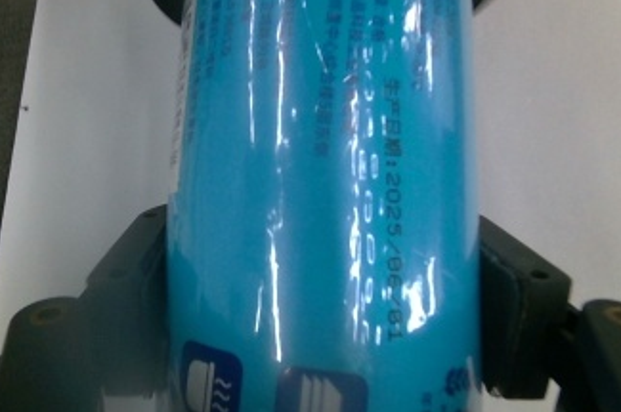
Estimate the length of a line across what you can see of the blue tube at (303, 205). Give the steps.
True size ≈ 5.2 cm
Opposite edges: (169, 205), (474, 205)
Size in pixels = 474 - 169 = 305 px
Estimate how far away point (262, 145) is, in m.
0.063
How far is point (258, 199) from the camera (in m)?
0.063
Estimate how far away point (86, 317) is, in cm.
6.2
